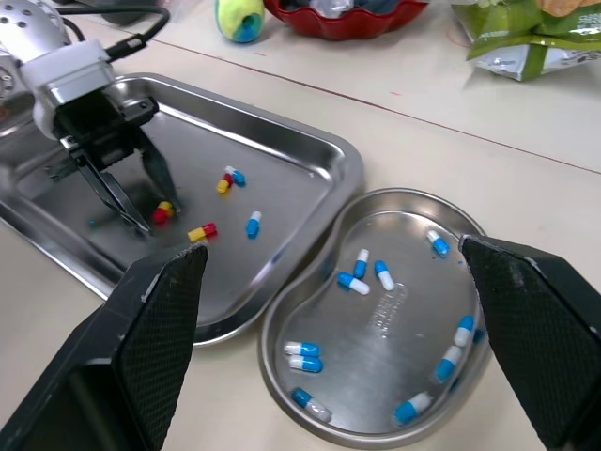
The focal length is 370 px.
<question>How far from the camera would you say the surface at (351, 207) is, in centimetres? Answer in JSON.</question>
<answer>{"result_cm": 26.4}</answer>
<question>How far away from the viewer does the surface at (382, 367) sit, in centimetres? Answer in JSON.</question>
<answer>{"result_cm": 20.9}</answer>
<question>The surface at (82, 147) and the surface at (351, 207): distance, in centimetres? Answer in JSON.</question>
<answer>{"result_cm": 19.8}</answer>
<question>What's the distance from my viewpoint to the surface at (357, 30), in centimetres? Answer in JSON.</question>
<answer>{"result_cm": 44.0}</answer>
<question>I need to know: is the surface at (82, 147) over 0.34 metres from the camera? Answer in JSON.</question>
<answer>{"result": false}</answer>
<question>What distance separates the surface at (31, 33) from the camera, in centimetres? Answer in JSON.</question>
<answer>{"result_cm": 26.0}</answer>
